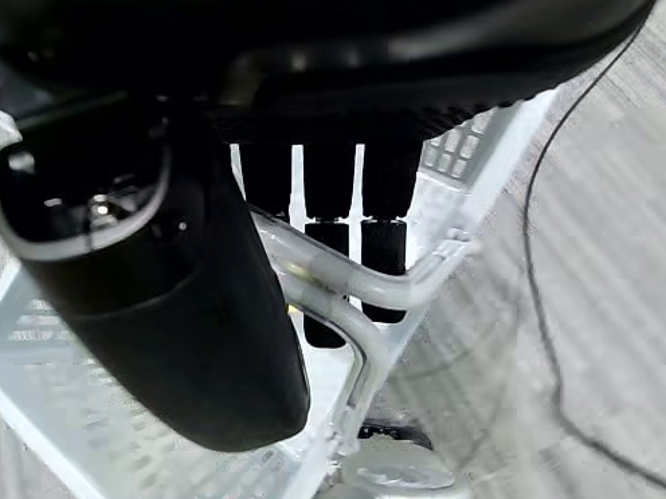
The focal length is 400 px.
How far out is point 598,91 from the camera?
2.470ft

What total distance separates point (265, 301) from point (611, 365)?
674mm

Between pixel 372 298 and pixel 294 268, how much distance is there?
0.027 m

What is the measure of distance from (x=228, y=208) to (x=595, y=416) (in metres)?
0.674

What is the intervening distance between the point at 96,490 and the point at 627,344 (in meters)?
0.671

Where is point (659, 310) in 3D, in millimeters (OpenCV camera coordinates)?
(465, 89, 615)

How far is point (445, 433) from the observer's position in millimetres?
580

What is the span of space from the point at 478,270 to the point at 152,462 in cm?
54.0

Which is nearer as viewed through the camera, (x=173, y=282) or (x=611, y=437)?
(x=173, y=282)

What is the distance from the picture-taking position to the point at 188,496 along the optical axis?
0.259 metres

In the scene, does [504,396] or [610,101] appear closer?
[504,396]

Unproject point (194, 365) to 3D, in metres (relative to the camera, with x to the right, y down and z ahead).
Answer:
(-0.024, 0.020, 0.067)

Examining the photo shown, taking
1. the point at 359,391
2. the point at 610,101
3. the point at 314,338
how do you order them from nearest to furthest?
the point at 314,338
the point at 359,391
the point at 610,101

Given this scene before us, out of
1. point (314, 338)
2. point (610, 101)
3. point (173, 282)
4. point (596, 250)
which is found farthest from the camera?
point (610, 101)

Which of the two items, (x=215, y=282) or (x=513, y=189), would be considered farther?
(x=513, y=189)

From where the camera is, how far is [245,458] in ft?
1.021

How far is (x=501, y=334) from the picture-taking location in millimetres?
620

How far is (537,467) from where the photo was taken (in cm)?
55.7

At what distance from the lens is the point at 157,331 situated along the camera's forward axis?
0.196ft

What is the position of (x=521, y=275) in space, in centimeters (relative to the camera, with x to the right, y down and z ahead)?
(28.8, 4.1, 65.0)

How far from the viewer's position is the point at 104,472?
0.808ft

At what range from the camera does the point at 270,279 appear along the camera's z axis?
7.6cm
